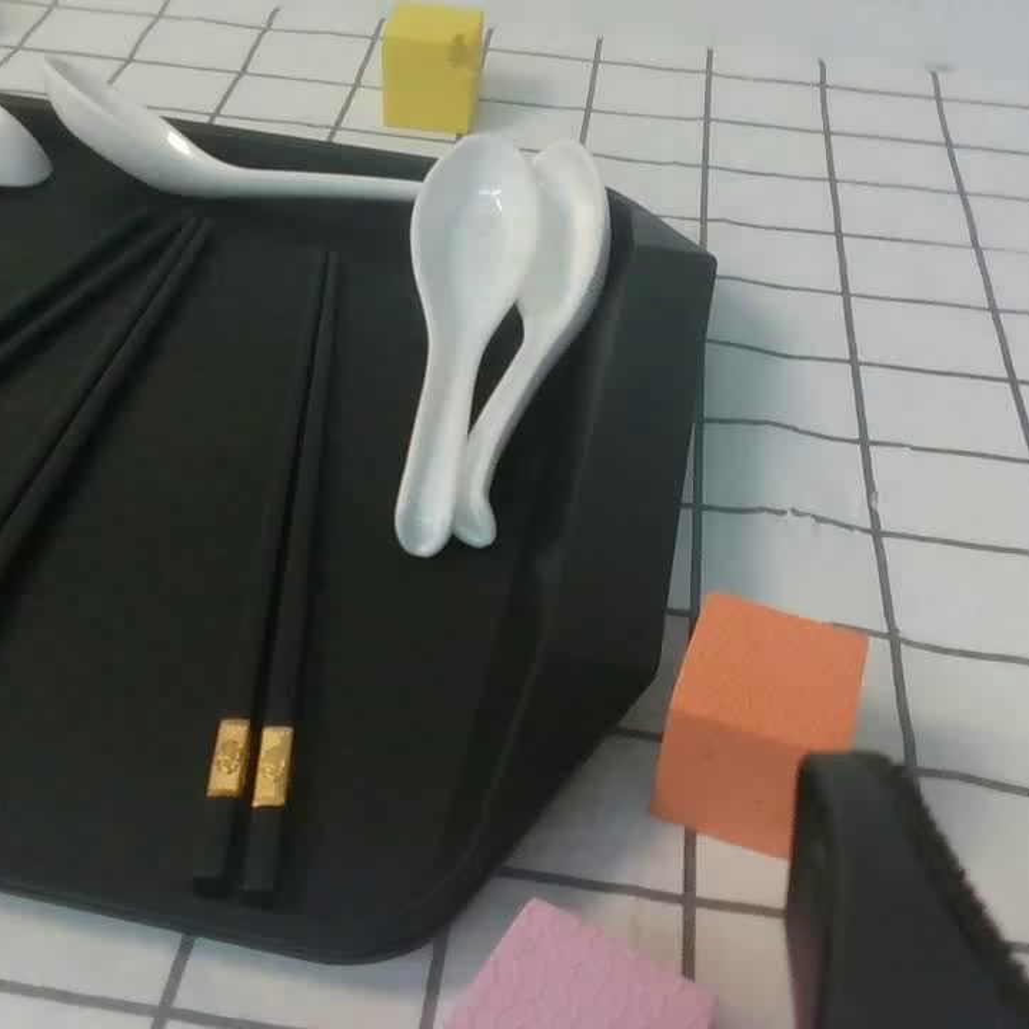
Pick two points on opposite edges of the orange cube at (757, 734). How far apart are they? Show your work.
Physical size ≈ 5.3 cm
Opposite edges: (728, 842), (790, 613)
Size in the image = √((790 - 728)² + (842 - 613)²) = 237 px
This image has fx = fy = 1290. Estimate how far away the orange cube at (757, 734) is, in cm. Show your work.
Depth = focal length × physical size / size in the image = 1290 × 5.3 / 237 = 28.8 cm
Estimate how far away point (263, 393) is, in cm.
40.3
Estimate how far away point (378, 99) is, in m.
0.568
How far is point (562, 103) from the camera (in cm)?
59.4
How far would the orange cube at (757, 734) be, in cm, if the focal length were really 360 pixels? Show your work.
Depth = focal length × physical size / size in the image = 360 × 5.3 / 237 = 8.1 cm
